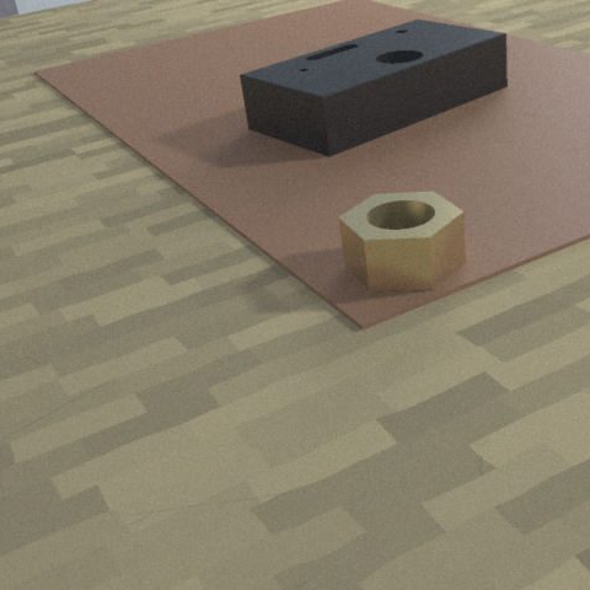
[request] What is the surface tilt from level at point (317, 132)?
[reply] About 90°.
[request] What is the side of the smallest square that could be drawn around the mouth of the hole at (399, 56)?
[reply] About 2.4cm.
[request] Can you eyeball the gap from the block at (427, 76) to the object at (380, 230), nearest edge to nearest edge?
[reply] About 9.9cm.
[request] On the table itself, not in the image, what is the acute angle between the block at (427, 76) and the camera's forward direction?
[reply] About 57°.
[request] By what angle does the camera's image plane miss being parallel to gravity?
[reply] About 29°.
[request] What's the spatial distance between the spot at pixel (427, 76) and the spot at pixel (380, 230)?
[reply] About 17.4cm.
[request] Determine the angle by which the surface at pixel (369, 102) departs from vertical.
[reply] About 0°.
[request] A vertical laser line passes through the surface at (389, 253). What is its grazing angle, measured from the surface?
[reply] About 0°.
